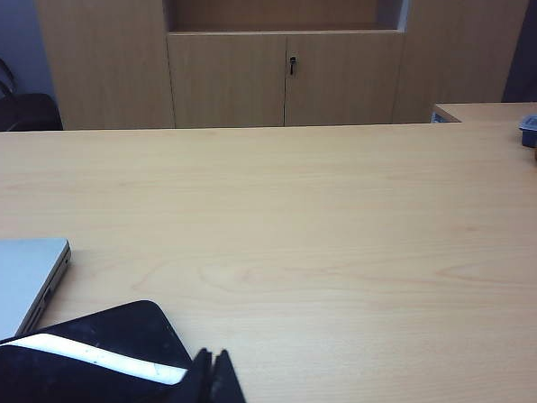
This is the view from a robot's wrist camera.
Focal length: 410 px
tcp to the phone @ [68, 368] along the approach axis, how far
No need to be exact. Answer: That'd be 0.10 m.
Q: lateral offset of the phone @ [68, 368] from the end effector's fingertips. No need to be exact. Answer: Probably 0.11 m to the left.
